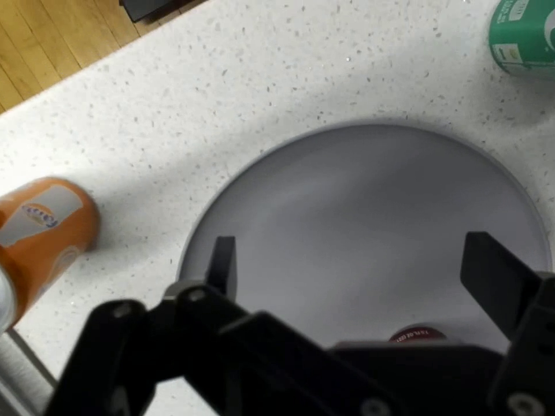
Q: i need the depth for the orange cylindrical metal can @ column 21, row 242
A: 0.203m
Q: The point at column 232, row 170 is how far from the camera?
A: 0.281m
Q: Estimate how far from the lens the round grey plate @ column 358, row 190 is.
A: 0.285m
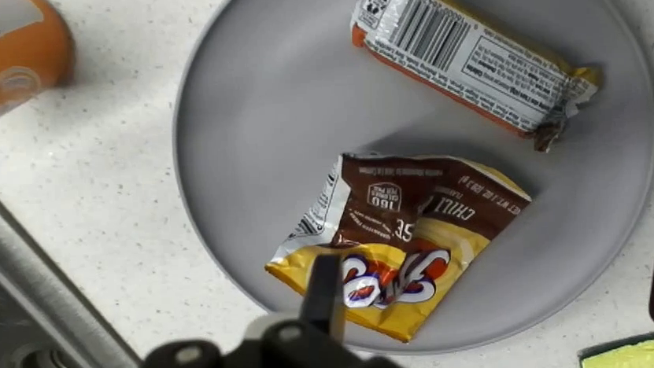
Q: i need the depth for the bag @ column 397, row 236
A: 0.304m
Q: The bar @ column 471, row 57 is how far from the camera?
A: 0.272m
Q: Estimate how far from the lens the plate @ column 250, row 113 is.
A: 0.325m
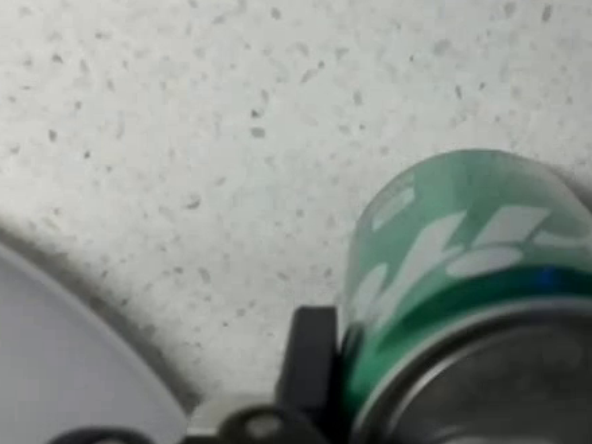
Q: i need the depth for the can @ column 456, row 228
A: 0.164m
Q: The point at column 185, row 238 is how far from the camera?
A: 0.238m
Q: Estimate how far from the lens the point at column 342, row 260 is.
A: 0.236m
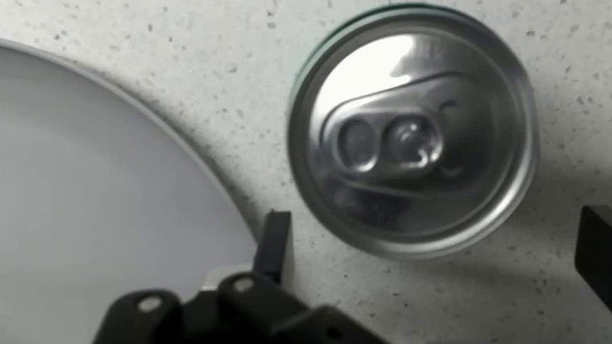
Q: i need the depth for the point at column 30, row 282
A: 0.244m
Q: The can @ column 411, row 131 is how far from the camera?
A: 0.111m
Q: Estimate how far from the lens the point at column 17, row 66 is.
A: 0.215m
